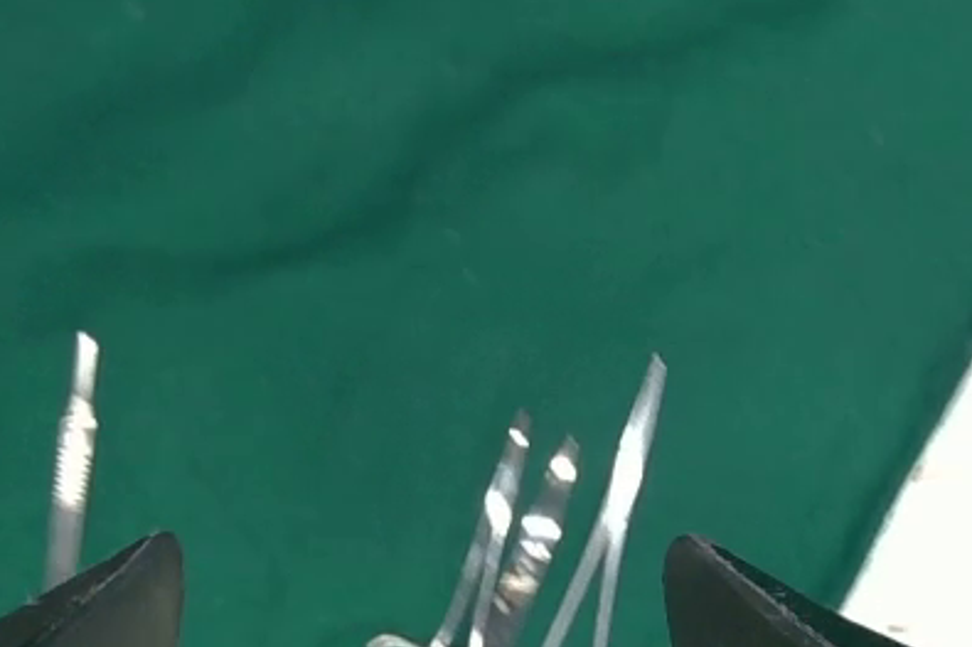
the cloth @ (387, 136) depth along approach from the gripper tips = 0.19 m
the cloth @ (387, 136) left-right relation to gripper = left
